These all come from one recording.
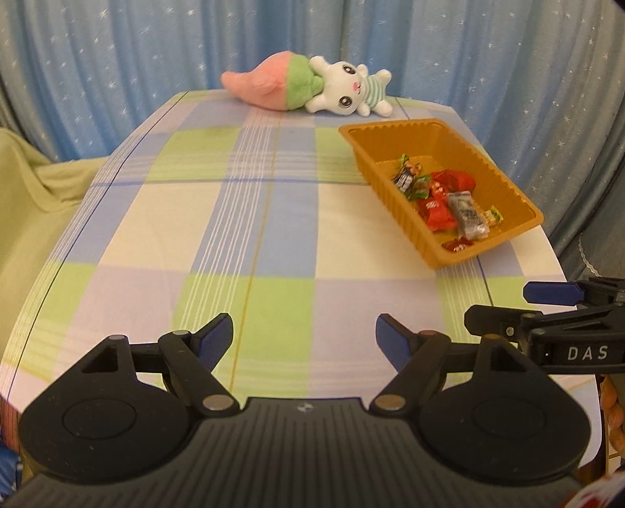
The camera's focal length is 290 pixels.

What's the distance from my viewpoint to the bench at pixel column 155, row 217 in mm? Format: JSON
{"result_mm": 380}
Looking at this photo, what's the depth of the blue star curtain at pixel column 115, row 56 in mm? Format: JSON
{"result_mm": 601}
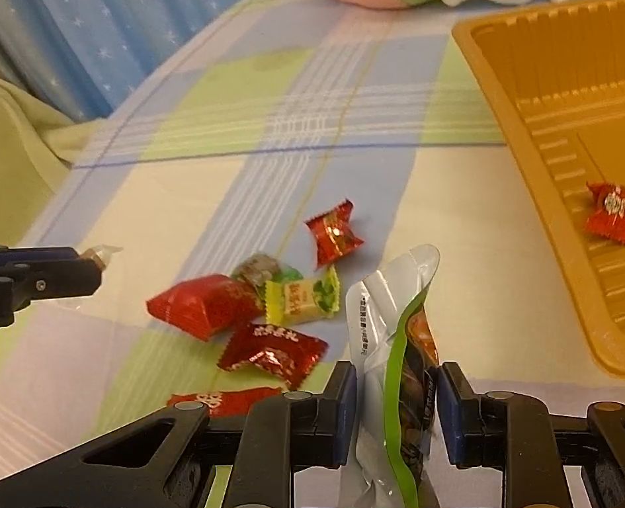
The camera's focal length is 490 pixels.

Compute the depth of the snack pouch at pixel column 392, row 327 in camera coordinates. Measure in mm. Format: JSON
{"result_mm": 129}
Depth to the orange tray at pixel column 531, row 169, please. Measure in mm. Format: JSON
{"result_mm": 203}
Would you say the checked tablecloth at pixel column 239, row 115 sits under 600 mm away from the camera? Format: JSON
{"result": true}
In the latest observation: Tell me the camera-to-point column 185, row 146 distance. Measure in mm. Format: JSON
{"result_mm": 468}
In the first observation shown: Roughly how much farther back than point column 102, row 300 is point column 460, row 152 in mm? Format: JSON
{"result_mm": 140}
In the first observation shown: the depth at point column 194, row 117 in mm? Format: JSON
{"result_mm": 576}
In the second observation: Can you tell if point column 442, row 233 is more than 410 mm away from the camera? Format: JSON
{"result": false}
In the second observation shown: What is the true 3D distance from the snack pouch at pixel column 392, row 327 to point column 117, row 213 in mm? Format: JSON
{"result_mm": 373}
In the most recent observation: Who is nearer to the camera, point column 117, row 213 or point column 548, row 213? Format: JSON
{"result": "point column 548, row 213"}
